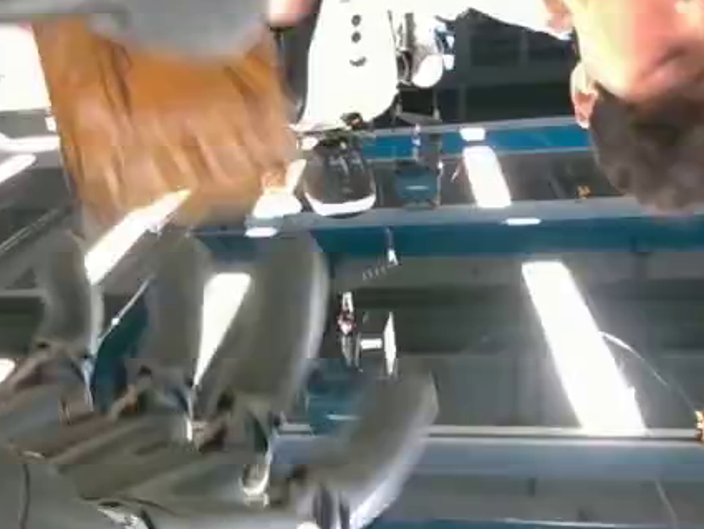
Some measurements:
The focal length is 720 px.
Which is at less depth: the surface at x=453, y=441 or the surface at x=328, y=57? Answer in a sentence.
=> The surface at x=328, y=57 is closest.
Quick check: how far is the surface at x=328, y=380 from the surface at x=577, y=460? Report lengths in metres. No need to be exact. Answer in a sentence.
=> I'd say 0.8 meters.
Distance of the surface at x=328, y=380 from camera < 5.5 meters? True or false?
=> True
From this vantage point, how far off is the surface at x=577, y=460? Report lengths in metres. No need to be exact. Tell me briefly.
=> Roughly 2.4 meters.
